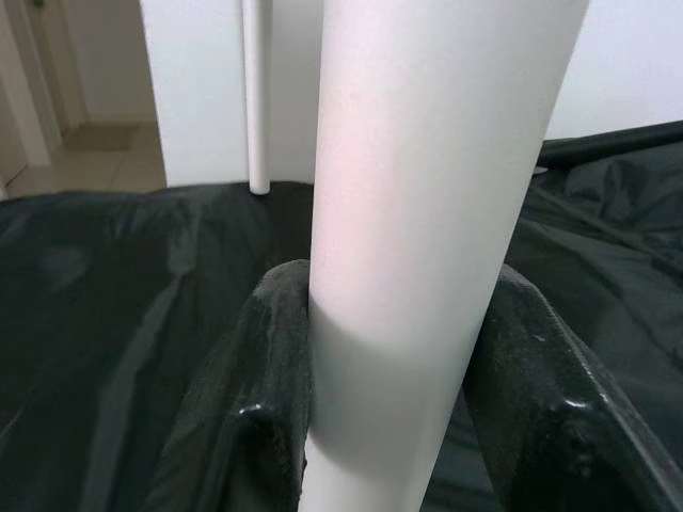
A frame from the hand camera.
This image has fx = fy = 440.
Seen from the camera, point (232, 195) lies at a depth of 539 mm.
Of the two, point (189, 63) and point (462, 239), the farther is point (189, 63).
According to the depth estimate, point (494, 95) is 57 mm from the camera.
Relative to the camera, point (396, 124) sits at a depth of 59 mm.
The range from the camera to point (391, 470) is 85 mm.
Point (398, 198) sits 61 mm from the camera.
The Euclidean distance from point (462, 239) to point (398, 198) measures 11 mm.
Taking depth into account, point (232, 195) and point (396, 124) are 506 mm apart.
